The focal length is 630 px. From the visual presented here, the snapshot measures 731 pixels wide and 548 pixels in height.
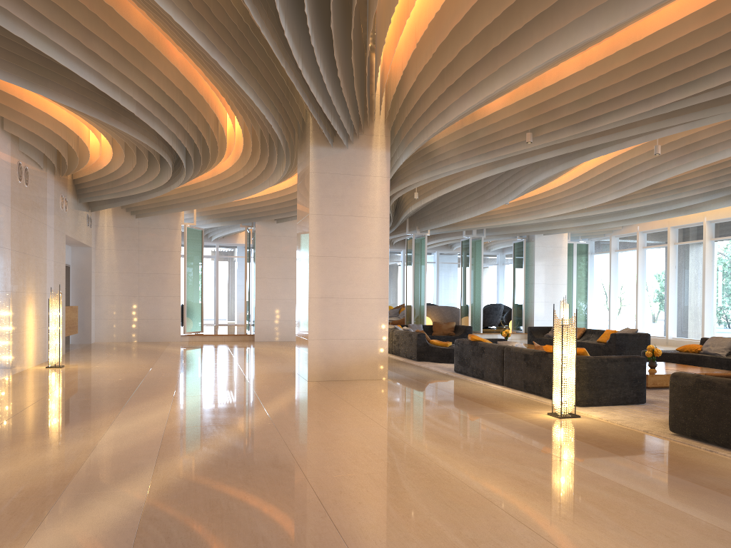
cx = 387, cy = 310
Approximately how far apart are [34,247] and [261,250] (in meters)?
7.93

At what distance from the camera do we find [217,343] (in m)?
17.6

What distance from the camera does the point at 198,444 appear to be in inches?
207

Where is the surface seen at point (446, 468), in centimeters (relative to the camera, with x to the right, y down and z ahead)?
(43, 114, 457)

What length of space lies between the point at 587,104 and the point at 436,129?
1934 mm

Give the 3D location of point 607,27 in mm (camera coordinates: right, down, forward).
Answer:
(1836, -2359, 5274)

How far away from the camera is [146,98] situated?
25.9 feet

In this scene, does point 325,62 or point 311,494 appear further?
point 325,62

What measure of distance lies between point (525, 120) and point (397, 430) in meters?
5.28

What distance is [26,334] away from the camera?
1071 cm

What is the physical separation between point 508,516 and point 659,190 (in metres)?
12.2

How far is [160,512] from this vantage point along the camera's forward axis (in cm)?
355

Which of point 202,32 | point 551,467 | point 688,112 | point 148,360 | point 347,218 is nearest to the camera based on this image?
point 551,467

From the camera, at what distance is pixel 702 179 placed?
12.6m

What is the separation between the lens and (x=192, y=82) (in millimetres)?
7977

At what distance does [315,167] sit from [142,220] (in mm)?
10399

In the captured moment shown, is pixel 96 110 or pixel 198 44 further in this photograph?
pixel 96 110

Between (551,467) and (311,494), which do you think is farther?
(551,467)

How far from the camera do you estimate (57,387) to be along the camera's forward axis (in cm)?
858

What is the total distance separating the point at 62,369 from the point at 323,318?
4828mm

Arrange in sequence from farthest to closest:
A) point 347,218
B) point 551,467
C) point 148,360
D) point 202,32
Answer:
point 148,360, point 347,218, point 202,32, point 551,467

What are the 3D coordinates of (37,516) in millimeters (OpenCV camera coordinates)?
(-1919, 1129, 3472)

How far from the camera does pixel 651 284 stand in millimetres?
19642
